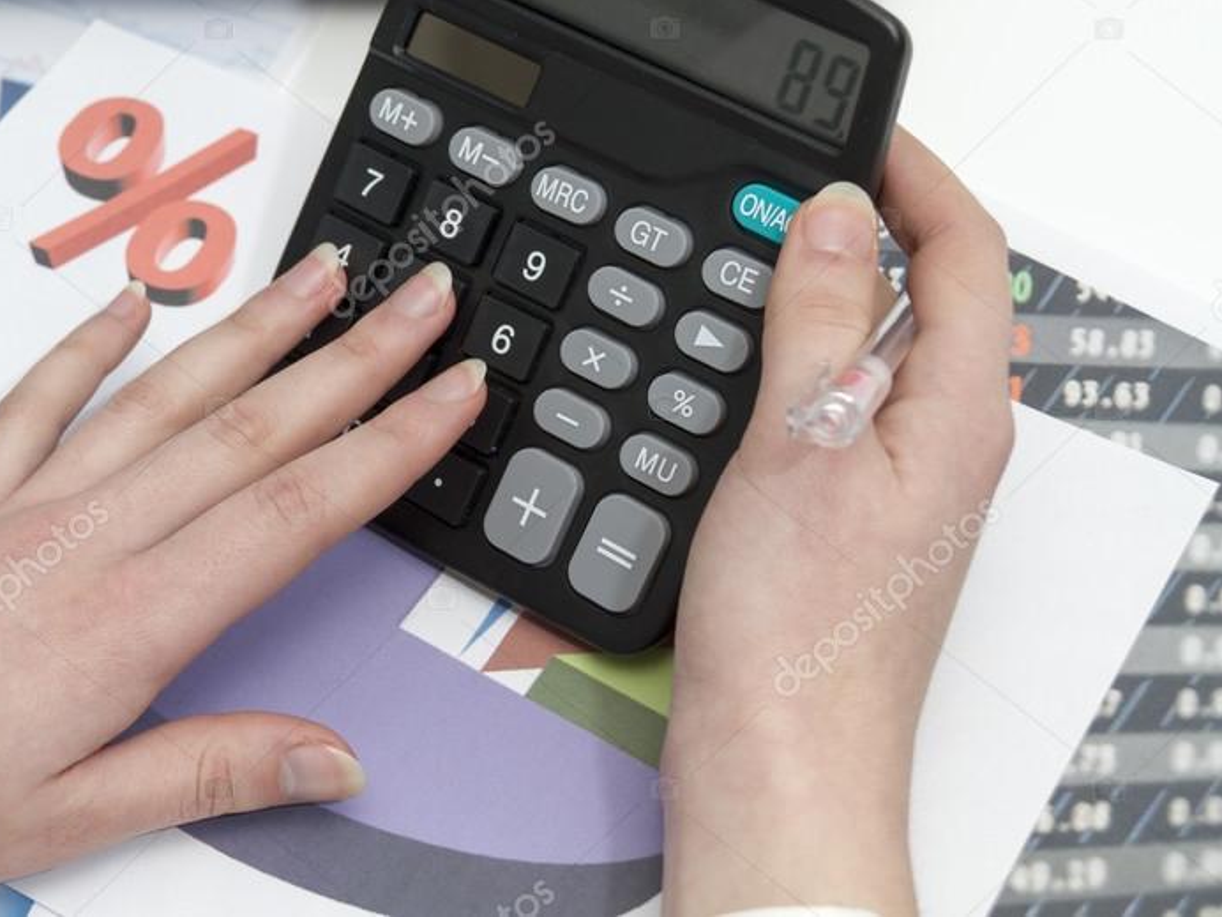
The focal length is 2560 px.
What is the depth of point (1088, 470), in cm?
56.3
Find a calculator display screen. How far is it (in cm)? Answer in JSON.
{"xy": [650, 6], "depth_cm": 55.5}
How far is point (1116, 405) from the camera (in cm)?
57.0
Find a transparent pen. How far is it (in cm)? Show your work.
Pixel: (857, 384)
Endpoints: (809, 440), (912, 306)
Size in pixels = √((912 - 809)² + (440 - 306)²) = 169 px
Actual size ≈ 3.3 cm
Distance = focal length · actual size / size in pixels = 2560 · 3.3 / 169 = 50.0 cm
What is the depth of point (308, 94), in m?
0.627
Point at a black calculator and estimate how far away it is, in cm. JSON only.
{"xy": [588, 207], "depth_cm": 55.9}
